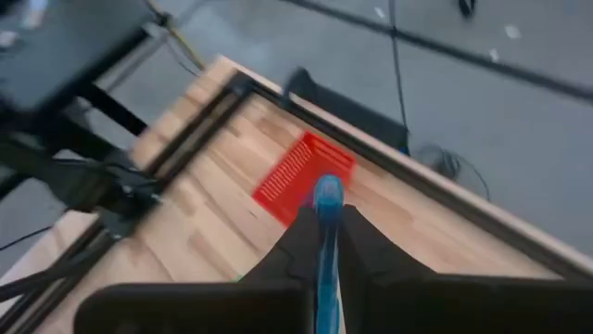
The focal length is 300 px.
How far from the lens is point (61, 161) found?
492mm

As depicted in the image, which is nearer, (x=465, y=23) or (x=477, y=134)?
(x=477, y=134)

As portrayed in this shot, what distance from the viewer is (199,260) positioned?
0.544m

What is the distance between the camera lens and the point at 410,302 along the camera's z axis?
45 millimetres

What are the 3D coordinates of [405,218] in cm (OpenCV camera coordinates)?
(17.5, 7.7, 46.7)

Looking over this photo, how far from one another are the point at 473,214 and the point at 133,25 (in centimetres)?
80.0

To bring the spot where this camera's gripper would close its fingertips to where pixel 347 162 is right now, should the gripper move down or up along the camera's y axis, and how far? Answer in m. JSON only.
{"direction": "up", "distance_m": 0.029}

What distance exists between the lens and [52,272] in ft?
1.825

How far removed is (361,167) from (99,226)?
0.554 metres

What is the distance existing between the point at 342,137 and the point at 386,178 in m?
0.111

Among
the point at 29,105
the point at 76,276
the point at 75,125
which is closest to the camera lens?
the point at 76,276

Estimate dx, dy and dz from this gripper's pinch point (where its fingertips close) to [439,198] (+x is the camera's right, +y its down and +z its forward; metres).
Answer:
(0.213, 0.026, 0.348)

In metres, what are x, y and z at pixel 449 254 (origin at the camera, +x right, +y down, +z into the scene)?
(0.224, 0.123, 0.427)

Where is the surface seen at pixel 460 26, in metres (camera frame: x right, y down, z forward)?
(0.924, -0.785, 1.636)

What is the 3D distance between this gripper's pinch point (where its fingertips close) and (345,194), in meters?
0.413

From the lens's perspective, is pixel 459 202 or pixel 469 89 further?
pixel 469 89

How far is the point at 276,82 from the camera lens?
1880mm

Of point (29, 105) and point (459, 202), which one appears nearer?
point (459, 202)

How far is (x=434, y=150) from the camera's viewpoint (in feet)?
4.512

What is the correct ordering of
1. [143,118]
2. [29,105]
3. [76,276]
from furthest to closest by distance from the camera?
[143,118], [29,105], [76,276]

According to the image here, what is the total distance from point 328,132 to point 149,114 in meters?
1.854

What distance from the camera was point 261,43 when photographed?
2.095 m

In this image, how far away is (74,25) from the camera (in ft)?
2.591

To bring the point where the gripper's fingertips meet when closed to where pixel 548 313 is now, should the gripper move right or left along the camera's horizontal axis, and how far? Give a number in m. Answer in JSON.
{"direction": "right", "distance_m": 0.020}

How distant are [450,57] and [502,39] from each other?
0.261 meters

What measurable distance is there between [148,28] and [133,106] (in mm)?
1644

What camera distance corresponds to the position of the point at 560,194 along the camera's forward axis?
1.146 m
